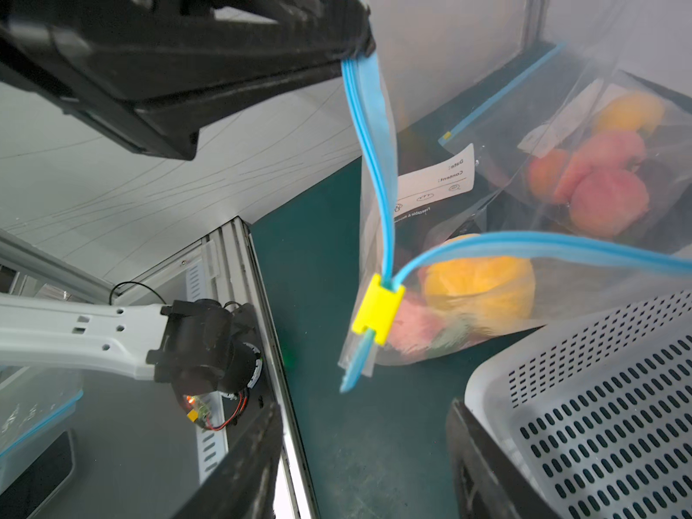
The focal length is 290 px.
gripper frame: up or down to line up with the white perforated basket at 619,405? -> down
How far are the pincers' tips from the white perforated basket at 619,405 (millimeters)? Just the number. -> 333
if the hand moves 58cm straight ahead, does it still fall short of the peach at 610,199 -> no
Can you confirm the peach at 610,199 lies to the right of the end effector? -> yes
